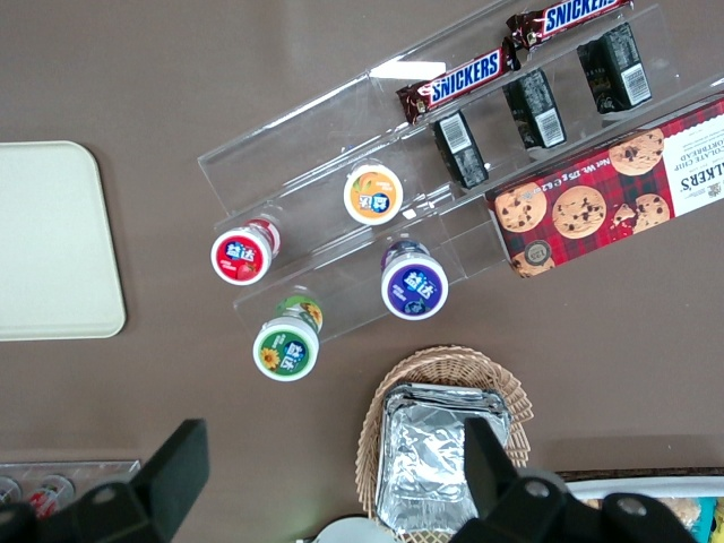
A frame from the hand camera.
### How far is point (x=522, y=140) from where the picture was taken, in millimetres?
In camera coordinates, point (x=522, y=140) has a depth of 539 mm.

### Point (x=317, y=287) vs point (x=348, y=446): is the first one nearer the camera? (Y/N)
Y

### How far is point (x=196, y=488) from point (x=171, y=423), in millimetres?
The vector from point (x=196, y=488) to point (x=171, y=423) has a length of 592 mm.

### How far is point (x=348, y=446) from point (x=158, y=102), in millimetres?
The 3D distance between point (x=348, y=446) and point (x=158, y=102) comes to 526 mm.

